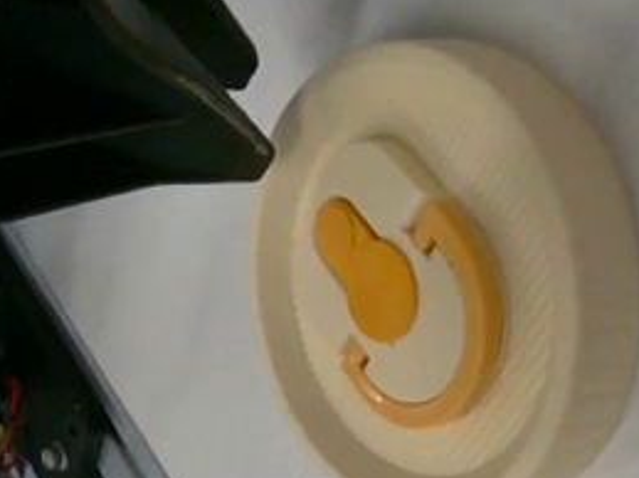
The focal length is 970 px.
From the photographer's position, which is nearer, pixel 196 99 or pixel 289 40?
pixel 196 99

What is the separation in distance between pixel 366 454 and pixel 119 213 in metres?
0.170

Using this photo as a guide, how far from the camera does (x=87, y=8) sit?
0.615 ft

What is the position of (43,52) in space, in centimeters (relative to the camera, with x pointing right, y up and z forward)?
(-5.4, 3.6, 19.7)

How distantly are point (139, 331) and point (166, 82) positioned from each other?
0.178 m

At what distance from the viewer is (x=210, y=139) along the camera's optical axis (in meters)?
0.231

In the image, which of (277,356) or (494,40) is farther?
(277,356)

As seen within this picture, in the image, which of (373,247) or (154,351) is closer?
(373,247)

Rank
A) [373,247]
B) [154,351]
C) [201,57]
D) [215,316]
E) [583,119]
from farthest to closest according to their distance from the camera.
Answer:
1. [154,351]
2. [215,316]
3. [201,57]
4. [373,247]
5. [583,119]

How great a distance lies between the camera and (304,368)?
0.266 meters

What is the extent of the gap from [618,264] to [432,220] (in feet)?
0.144

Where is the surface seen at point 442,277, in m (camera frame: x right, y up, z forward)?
(0.027, -0.009, 0.216)

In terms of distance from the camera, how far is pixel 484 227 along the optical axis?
0.210 metres

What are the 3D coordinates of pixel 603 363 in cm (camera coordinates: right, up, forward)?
(5.7, -2.5, 19.1)

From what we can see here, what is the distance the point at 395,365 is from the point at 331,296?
3.0 cm

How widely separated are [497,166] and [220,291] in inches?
5.55

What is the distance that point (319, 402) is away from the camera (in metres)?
0.261

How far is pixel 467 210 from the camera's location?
0.702 feet

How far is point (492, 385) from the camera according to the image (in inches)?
8.26

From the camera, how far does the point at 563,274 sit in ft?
0.626

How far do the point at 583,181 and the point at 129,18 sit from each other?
0.095 m

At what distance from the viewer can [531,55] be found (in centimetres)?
21.3

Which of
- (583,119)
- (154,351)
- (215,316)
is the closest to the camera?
(583,119)
